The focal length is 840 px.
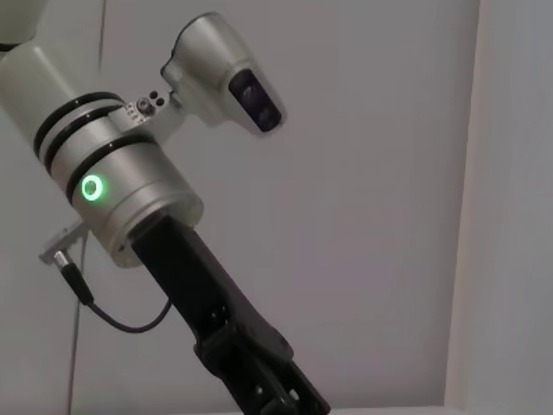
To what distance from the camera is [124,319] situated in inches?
29.38

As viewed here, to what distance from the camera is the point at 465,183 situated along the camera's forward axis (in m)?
0.854

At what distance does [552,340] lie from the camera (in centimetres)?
72.6

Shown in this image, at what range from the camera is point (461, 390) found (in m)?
0.841

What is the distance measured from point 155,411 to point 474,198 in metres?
0.364

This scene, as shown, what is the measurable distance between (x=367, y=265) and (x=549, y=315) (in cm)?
18.3

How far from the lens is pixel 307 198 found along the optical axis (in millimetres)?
797

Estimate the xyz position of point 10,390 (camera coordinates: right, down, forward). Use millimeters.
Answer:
(-213, 147, 716)

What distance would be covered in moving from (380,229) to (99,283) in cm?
27.2

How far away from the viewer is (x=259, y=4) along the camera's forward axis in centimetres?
76.1

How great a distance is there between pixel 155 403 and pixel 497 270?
13.24 inches

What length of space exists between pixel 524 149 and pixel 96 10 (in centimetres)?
40.1

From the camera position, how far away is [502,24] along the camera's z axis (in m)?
0.816

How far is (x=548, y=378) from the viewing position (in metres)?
0.729

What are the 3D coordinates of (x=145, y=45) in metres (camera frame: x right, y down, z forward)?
(-0.112, -0.139, 0.728)

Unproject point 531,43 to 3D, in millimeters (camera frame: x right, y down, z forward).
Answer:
(240, -154, 773)

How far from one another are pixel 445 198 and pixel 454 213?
0.064ft

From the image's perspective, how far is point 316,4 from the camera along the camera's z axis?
78.1 centimetres
